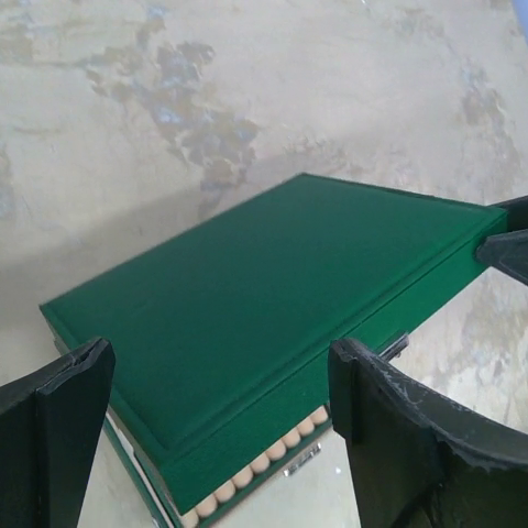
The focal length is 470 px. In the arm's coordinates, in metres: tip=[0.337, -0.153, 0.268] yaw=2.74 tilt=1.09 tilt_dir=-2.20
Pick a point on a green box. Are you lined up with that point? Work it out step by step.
Green box: at (336, 259)
Where the gripper would land if lowered vertically: (167, 354)
Error right in the image ≈ 0.090 m
Error up in the image ≈ 0.052 m
Image right, in the arm's axes = (cos(yaw), sin(yaw)) = (cos(2.74), sin(2.74)) = (-0.920, 0.391)
Image up, in the arm's axes = (-sin(yaw), cos(yaw)) = (-0.391, -0.920)
Move = error right · image right + error up · image up = 0.090 · (-0.920, 0.391) + 0.052 · (-0.391, -0.920) = (-0.103, -0.013) m
New position = tip + move = (0.337, -0.153) + (-0.103, -0.013) = (0.234, -0.166) m
Distance to move = √((-0.103)² + (-0.013)²) = 0.104 m
Lined up (within 0.02 m)? 0.104 ≥ 0.02, so no
